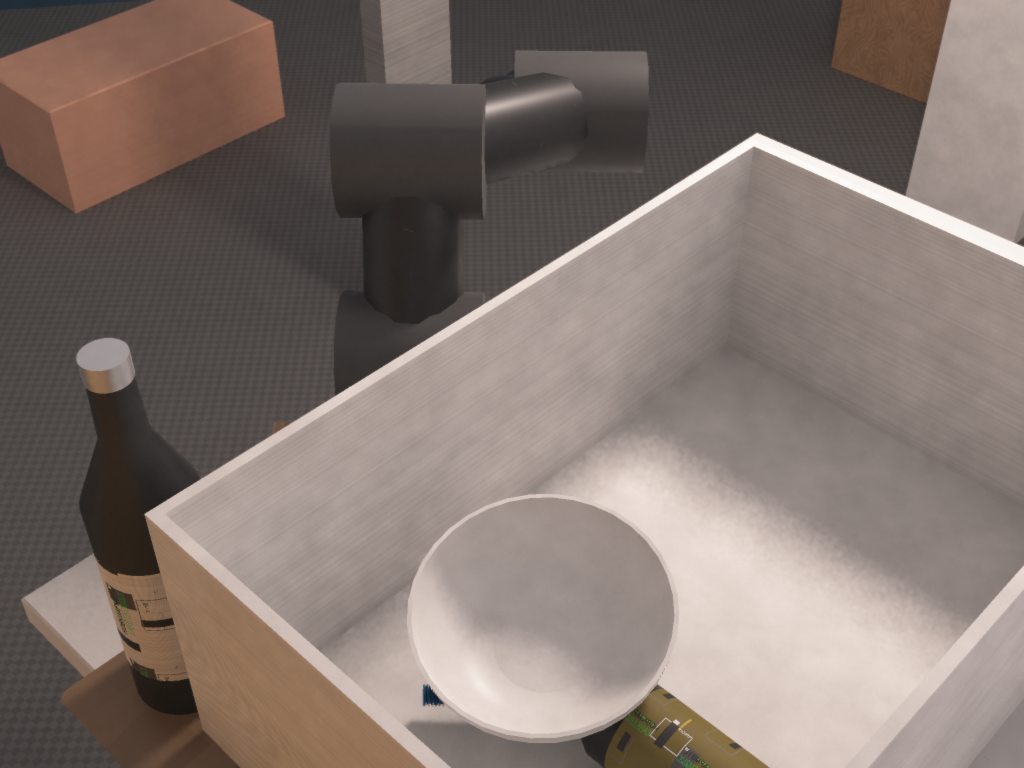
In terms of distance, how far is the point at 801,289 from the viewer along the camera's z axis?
44.17 inches

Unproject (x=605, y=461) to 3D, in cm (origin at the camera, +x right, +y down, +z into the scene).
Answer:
(8.0, 6.6, 111.0)

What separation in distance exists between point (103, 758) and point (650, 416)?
1.065m

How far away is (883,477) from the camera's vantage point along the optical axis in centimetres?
109.5

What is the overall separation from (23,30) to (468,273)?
64.69 inches

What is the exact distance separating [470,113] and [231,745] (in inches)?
19.38

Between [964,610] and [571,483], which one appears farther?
[571,483]

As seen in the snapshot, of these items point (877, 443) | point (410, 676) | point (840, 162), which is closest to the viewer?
point (410, 676)

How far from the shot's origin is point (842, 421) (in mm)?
1147

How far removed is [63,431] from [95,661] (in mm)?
1433

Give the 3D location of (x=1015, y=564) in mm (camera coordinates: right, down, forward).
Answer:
(396, 142, 1022)

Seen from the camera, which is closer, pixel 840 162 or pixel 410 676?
pixel 410 676

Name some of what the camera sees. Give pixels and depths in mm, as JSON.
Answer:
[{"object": "bottle", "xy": [121, 525], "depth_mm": 797}]

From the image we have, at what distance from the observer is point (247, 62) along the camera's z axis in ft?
9.738

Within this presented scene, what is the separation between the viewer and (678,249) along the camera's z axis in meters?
1.071

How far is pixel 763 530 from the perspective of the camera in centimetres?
105.0

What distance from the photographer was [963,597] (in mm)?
997

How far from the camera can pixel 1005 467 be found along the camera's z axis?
1057 millimetres
